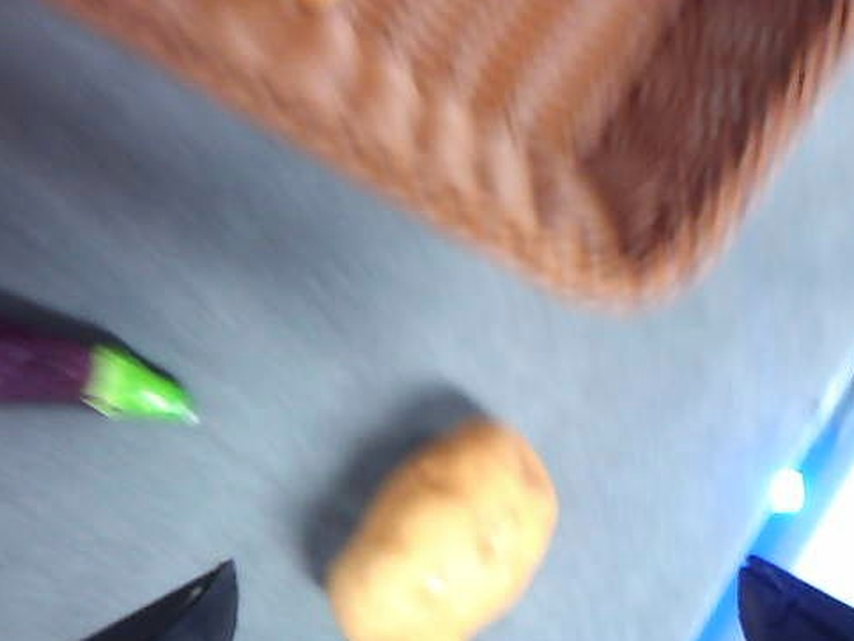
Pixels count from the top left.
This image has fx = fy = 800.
For the next grasp on the bright blue-white strip seen at column 778, row 532, shift left or shift right?
right
How much more must the gripper move forward for its fingers to be level with the bright blue-white strip seen at column 778, row 532, in cm? Number only.
20.5
